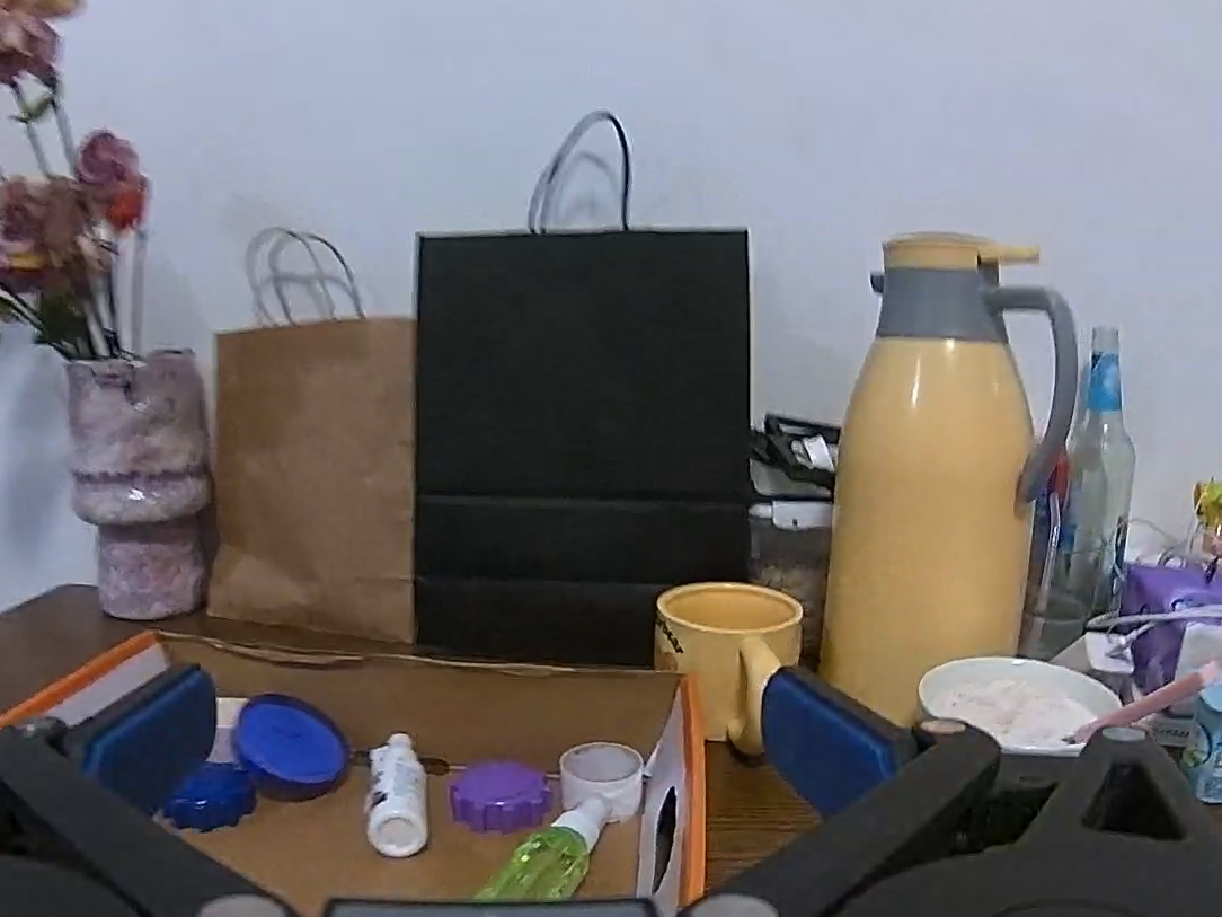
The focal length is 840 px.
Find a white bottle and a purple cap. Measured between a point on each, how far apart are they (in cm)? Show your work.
White bottle: pixel (398, 783), depth ≈ 40.0 cm
Purple cap: pixel (498, 793), depth ≈ 41.0 cm
Gap in the image plane ≈ 5.1 cm
Depth gap = 41.0 - 40.0 = 1.0 cm
Total distance = √(gap in the image plane² + depth gap²) = √(5.1² + 1.0²) = 5.2 cm
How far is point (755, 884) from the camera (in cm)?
6.2
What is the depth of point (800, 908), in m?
0.058
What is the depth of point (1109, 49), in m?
0.556
